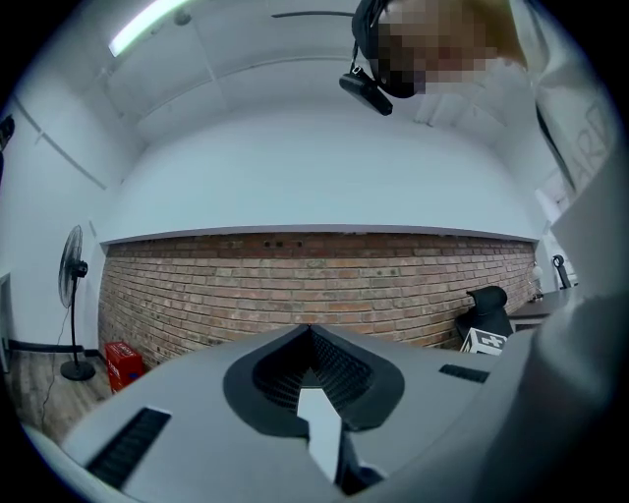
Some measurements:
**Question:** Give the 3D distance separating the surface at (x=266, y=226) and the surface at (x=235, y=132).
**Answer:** Just about 1204 mm.

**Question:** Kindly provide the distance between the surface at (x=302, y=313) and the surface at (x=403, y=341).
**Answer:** Approximately 603 mm.

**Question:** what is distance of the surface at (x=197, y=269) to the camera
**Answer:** Somewhere near 858 mm.

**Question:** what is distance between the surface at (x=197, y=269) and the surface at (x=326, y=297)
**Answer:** Around 883 mm, point to point.

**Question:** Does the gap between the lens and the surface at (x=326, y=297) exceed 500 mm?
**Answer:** Yes

